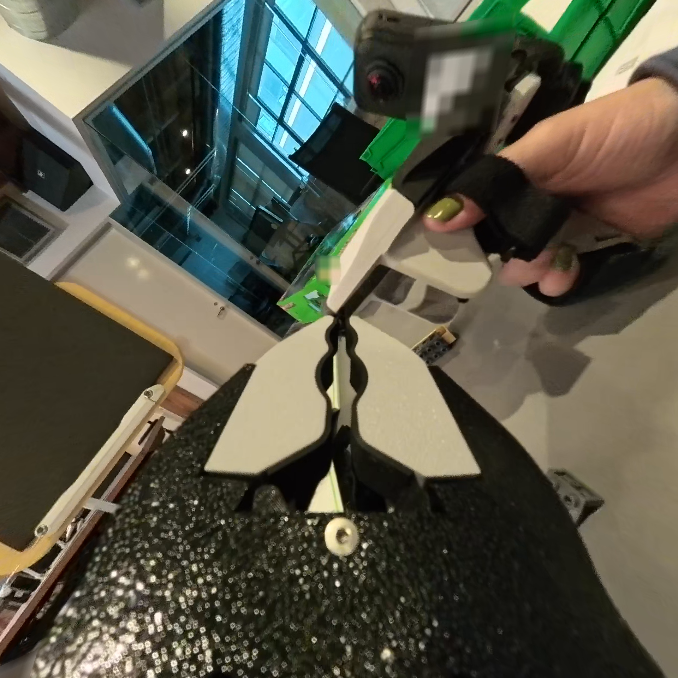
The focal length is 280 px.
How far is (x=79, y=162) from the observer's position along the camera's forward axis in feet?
9.07

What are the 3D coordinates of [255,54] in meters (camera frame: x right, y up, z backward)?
(-1.211, 4.128, -4.123)

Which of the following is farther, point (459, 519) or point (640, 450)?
point (640, 450)

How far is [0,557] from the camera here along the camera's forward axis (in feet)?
1.13

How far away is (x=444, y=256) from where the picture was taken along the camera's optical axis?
4.82 inches

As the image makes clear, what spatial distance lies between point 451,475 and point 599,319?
14.9 centimetres

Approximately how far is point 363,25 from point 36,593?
7.442 ft

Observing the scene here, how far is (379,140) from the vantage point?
42.7 cm

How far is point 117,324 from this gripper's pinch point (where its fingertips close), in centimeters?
43.4

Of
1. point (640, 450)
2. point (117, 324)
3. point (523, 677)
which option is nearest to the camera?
point (523, 677)

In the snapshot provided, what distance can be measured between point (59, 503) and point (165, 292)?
3.65 metres

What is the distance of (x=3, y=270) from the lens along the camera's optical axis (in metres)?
0.40

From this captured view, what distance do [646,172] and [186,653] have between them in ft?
0.64

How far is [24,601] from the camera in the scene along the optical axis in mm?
1424

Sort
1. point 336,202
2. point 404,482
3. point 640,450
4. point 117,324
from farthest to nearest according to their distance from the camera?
point 336,202 → point 117,324 → point 640,450 → point 404,482

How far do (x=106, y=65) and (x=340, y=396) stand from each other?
326.4 centimetres

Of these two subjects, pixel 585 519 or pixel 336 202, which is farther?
pixel 336 202

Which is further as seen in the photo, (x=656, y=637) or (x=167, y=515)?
(x=656, y=637)

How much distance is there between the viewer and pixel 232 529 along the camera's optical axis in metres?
0.05

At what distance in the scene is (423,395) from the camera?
0.08 m

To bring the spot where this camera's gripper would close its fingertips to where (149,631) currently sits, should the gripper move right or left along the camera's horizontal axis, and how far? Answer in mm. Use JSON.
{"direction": "left", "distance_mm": 27}

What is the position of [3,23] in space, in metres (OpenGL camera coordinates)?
(-2.220, 2.089, -1.883)

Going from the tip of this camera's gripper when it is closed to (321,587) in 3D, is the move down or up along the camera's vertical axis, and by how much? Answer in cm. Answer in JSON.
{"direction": "down", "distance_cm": 4.7}

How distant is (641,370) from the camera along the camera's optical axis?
12.4 cm

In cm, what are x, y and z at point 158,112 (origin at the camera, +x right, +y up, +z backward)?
(-230.1, 288.6, -362.4)

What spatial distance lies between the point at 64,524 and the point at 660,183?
0.62 m

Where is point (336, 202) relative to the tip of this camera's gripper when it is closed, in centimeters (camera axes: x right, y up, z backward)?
(-3.5, 176.4, -354.2)
